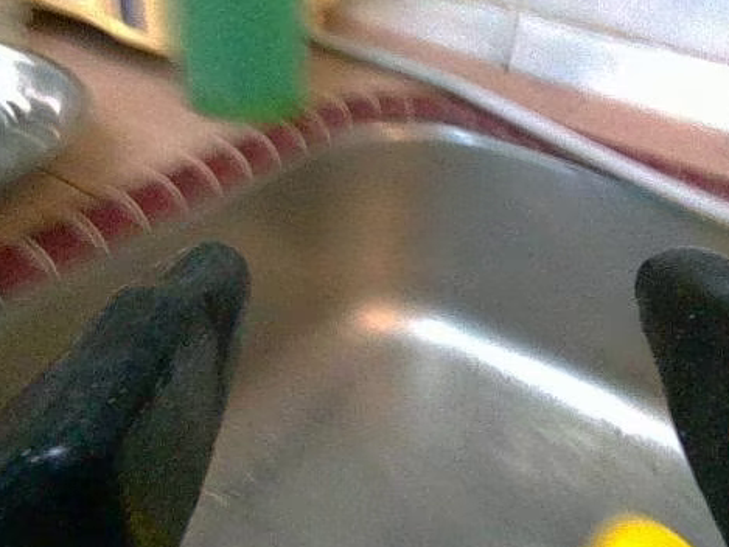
Can you tell how far pixel <495, 179> is from the camera? Roughly is fine. Answer: 0.33m.
Which is nearer to the camera, would you say: pixel <557, 62> or pixel <715, 52>? Answer: Pixel <715, 52>.
Pixel <145, 87> is how far from the camera? Roughly is fine. Answer: 0.31m.
What's the camera's distance to pixel <299, 533>? Roughly is fine. Answer: 0.31m.
